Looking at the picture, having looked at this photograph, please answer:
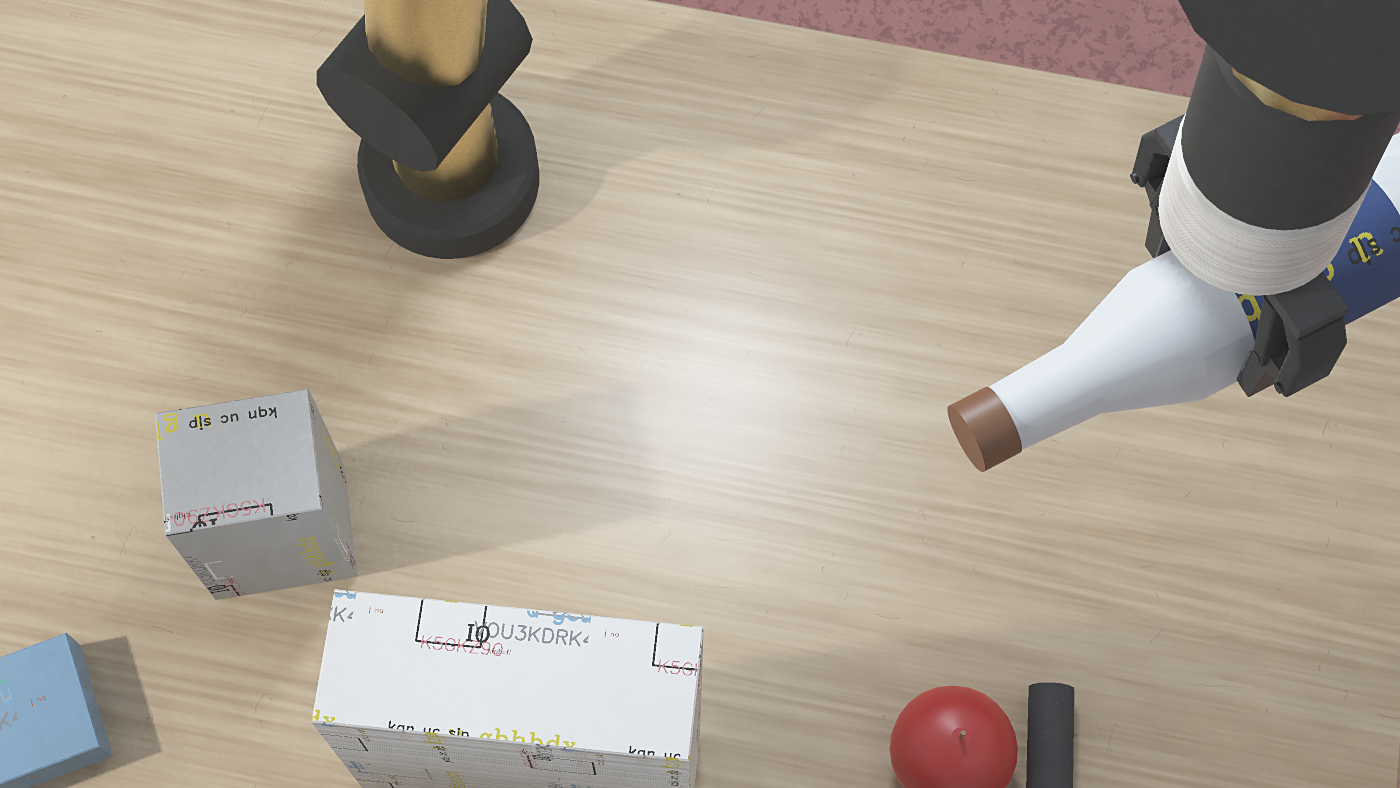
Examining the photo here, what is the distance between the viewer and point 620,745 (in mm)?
894

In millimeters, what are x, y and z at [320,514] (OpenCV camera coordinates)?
(-194, 61, 1047)

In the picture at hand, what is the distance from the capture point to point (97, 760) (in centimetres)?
111.0

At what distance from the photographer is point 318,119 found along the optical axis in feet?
4.13

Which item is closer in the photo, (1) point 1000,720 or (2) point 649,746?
(2) point 649,746

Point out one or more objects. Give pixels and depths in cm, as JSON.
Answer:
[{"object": "bottle", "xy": [1168, 338], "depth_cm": 80.7}]

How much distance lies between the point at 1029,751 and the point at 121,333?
57.4cm

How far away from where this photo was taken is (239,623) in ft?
3.75

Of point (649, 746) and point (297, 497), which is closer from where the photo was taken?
point (649, 746)

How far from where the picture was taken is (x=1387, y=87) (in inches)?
22.32

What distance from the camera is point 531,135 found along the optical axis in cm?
121.9

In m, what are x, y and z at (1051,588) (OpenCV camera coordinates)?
(0.197, 0.109, 1.153)

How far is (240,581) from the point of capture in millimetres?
1123

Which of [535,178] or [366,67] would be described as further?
[535,178]

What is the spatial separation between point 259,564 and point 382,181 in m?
0.24

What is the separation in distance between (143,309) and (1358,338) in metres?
0.72

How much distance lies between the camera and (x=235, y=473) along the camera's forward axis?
1046mm

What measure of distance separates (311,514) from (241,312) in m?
0.21
